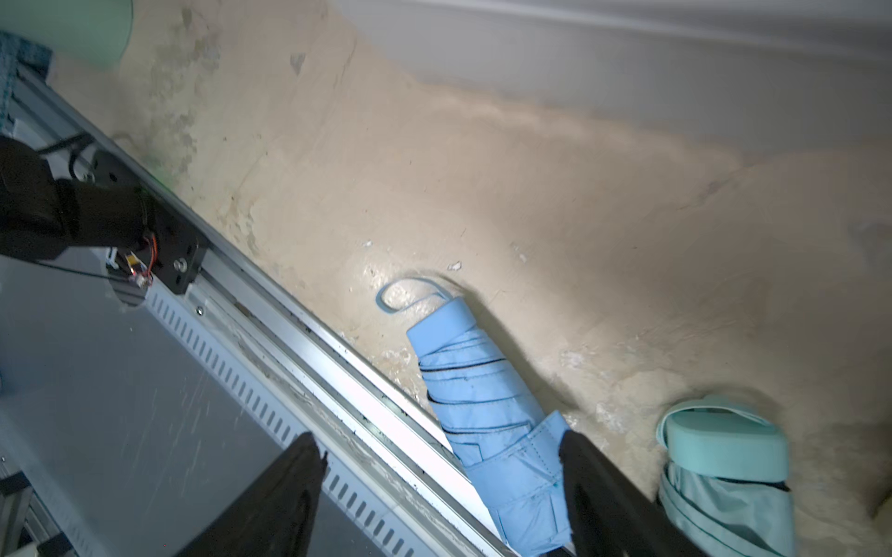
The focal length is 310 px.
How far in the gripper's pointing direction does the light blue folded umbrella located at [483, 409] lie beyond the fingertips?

0.087 m forward.

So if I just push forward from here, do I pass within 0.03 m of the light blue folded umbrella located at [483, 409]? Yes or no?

no

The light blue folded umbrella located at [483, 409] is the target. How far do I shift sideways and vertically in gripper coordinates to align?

To line the gripper up with the light blue folded umbrella located at [483, 409] in its own frame, it should move 0.027 m to the right and 0.078 m down.

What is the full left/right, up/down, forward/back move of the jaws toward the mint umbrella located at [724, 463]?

0.156 m to the right, 0.075 m down and 0.050 m forward in the hand's frame.

